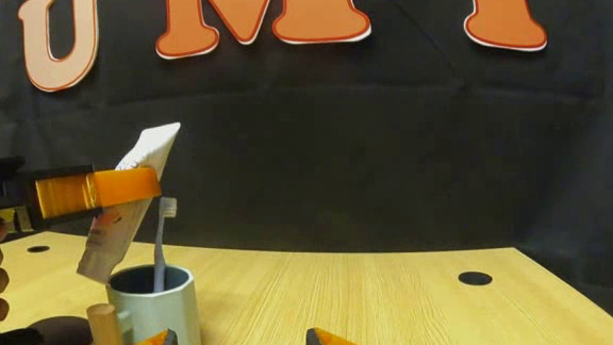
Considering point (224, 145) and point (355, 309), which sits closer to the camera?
point (355, 309)

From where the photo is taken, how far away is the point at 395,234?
1.995ft

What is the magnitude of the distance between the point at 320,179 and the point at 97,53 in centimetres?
53.4

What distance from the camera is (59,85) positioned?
605mm

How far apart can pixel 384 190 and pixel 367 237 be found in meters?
0.109

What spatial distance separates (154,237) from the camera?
68.2 centimetres

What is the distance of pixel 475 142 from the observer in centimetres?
52.8

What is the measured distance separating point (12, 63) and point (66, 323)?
77.8cm

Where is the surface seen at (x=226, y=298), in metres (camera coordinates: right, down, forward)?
(-0.108, 0.204, 0.447)

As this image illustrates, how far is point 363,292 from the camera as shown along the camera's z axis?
1.531ft

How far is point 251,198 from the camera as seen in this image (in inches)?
24.59

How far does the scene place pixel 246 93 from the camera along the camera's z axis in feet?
1.845

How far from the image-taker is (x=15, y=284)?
15.15 inches

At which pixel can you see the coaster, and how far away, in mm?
(62,333), 276 mm

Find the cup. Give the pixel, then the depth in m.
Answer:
(154, 313), 0.228 m

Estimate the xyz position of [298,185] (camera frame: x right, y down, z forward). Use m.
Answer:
(-0.013, 0.026, 0.603)

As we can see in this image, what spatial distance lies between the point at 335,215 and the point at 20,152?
0.823 meters

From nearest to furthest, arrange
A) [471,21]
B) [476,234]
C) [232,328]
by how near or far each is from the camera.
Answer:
1. [232,328]
2. [471,21]
3. [476,234]

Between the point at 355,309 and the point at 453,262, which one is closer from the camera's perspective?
the point at 355,309
